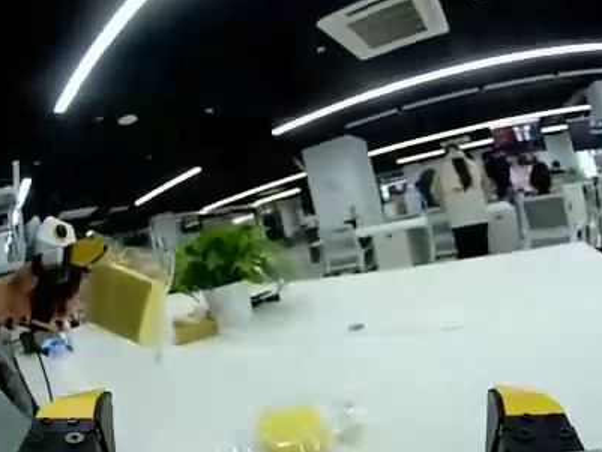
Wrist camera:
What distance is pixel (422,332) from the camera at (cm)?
Around 55.2 centimeters
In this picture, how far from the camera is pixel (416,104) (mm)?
Around 4908 millimeters
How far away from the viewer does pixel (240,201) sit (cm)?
Around 559.3 centimeters
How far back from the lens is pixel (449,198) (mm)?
Around 2550 millimeters
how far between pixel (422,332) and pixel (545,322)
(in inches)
Around 9.6 inches
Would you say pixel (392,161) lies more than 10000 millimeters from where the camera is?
No
